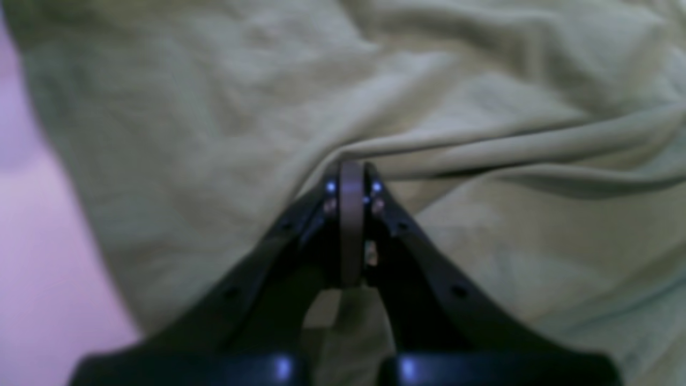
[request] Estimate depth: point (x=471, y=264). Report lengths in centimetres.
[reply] around 12.4 cm
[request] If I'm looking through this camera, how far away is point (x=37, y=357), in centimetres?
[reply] around 10.5 cm
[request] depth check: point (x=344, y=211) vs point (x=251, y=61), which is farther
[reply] point (x=251, y=61)
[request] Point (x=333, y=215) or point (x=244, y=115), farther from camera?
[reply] point (x=244, y=115)
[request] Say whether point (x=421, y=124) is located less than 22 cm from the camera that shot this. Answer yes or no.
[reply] yes
